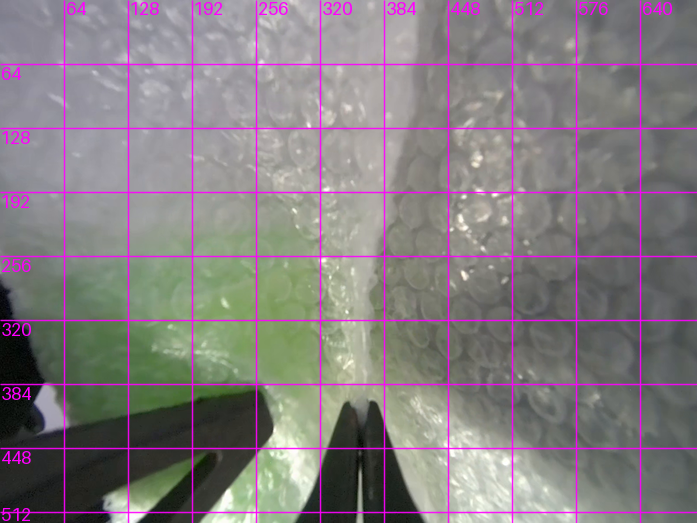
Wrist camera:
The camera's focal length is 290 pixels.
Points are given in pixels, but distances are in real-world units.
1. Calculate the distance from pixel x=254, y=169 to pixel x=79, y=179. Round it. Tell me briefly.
0.05 metres
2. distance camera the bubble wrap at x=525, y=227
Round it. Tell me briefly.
It's about 0.07 metres away.
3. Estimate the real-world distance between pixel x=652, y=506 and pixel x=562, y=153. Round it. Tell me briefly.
That's roughly 0.08 metres.
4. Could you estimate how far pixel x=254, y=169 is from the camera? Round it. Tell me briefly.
The depth is 0.08 metres.
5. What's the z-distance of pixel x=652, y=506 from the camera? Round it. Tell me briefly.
Approximately 0.07 metres.
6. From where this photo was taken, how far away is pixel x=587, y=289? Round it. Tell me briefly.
Roughly 0.06 metres.
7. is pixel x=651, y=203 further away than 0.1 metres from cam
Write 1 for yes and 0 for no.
0
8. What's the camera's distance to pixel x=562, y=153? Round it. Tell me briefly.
Close to 0.06 metres.
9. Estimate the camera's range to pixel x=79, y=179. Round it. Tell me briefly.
Maybe 0.08 metres.
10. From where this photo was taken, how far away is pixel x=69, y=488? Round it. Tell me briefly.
Roughly 0.07 metres from the viewpoint.
